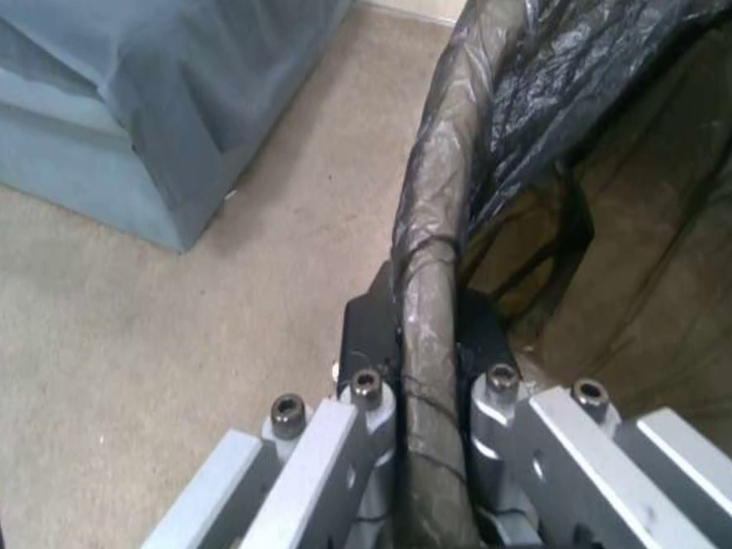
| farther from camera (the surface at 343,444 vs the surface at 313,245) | surface at 313,245 |
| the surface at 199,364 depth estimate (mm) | 572 |
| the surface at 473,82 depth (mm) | 130 |
